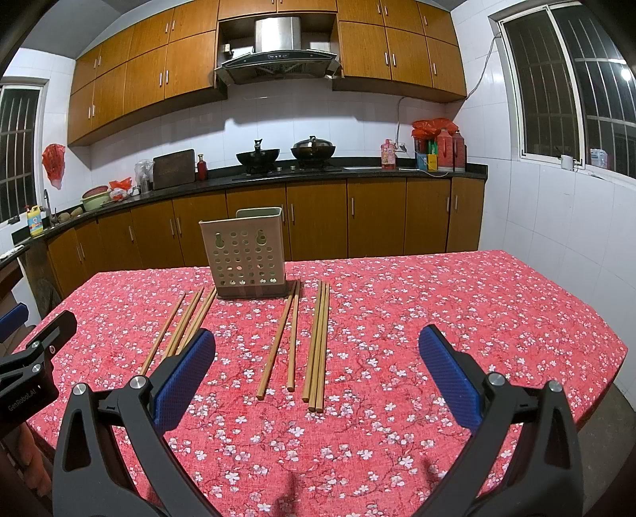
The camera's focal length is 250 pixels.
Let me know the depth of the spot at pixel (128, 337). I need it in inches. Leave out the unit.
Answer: 11.8
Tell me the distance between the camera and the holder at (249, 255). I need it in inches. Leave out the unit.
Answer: 15.4
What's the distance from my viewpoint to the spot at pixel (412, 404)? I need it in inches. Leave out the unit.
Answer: 8.2
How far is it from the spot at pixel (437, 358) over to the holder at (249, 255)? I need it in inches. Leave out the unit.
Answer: 13.7
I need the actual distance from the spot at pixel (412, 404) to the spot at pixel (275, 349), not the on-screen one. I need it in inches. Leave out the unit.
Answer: 7.1
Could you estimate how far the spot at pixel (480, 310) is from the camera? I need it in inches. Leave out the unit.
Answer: 13.4
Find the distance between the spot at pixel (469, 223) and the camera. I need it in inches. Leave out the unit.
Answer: 67.3
